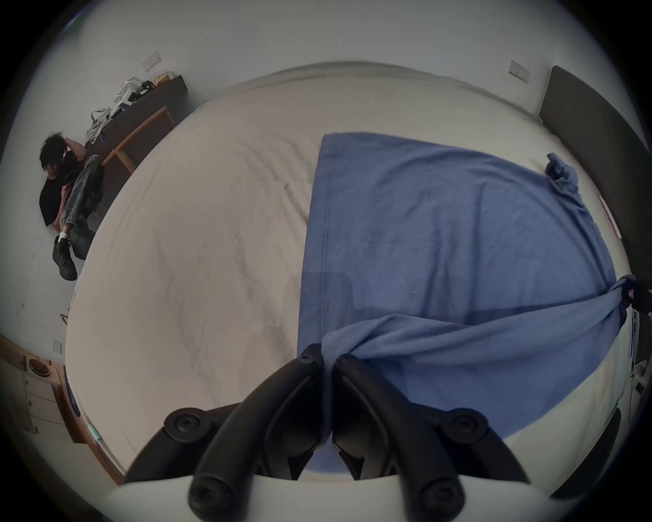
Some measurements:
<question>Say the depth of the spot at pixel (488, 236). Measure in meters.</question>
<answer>Approximately 0.158 meters.</answer>
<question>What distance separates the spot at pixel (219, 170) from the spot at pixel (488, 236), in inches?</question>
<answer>Just about 14.8 inches.</answer>
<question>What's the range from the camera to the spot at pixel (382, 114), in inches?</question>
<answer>Roughly 11.5 inches from the viewpoint.</answer>
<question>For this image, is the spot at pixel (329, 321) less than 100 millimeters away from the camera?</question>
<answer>No.</answer>
